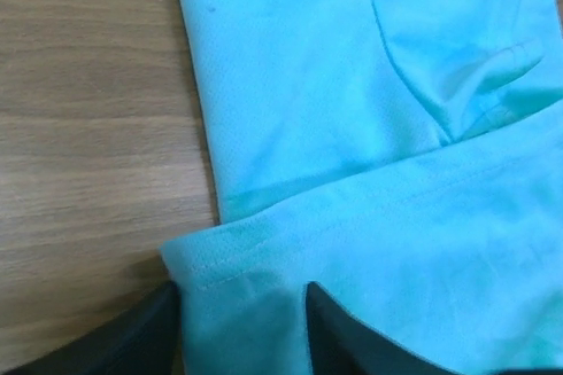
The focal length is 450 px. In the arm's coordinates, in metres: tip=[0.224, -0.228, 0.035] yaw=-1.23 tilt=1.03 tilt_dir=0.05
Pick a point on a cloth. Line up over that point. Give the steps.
Cloth: at (411, 159)
Going straight down, the gripper lands at: (237, 293)
Error right in the image ≈ 0.080 m
Error up in the image ≈ 0.054 m
Image right, in the arm's axes = (cos(yaw), sin(yaw)) = (cos(-1.23), sin(-1.23)) = (0.334, -0.942)
Image up, in the arm's axes = (-sin(yaw), cos(yaw)) = (0.942, 0.334)
Move = error right · image right + error up · image up = 0.080 · (0.334, -0.942) + 0.054 · (0.942, 0.334) = (0.078, -0.057) m
Target = tip + move = (0.224, -0.228) + (0.078, -0.057) = (0.302, -0.285) m
Distance to move = √(0.078² + (-0.057)²) = 0.097 m
Lined up before the move (within 0.02 m)? 0.097 ≥ 0.02, so no
